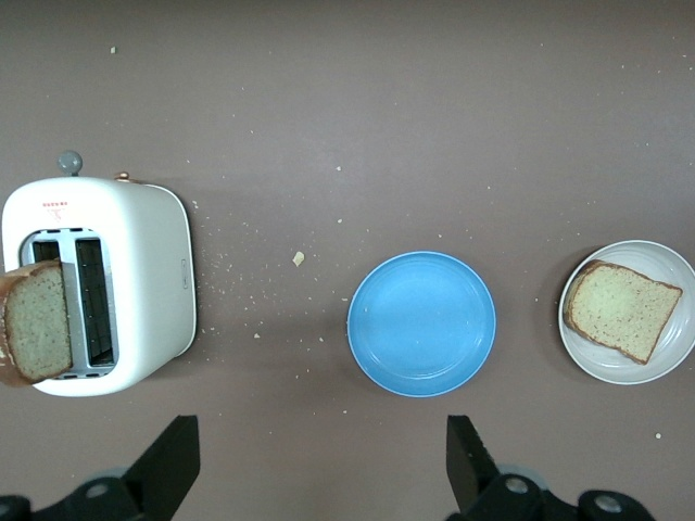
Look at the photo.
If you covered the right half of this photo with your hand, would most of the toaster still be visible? yes
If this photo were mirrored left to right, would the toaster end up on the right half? yes
